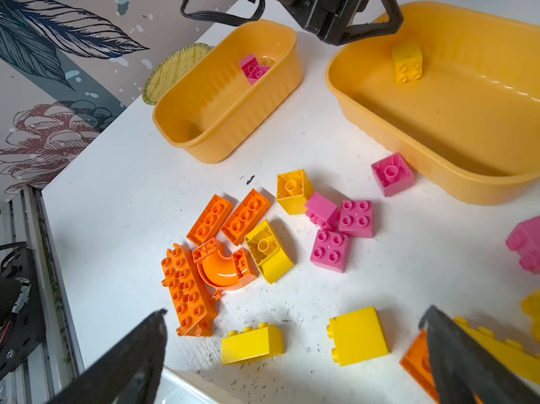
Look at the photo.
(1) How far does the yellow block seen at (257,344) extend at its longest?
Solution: Probably 2.2in.
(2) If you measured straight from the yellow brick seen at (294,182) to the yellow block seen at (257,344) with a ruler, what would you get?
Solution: approx 5.9in
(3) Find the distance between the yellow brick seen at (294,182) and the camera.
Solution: Somewhere near 11.5in.
